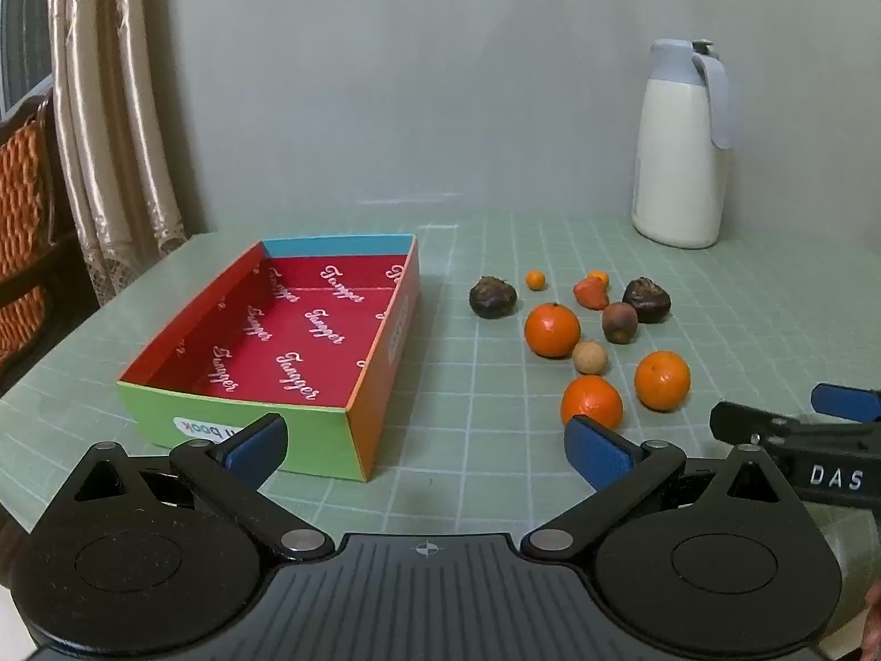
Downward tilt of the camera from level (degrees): 33
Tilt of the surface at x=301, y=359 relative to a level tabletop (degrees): 0
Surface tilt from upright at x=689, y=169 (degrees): 1
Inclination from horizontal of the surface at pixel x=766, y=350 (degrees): 0
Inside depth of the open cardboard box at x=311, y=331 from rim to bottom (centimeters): 5.6
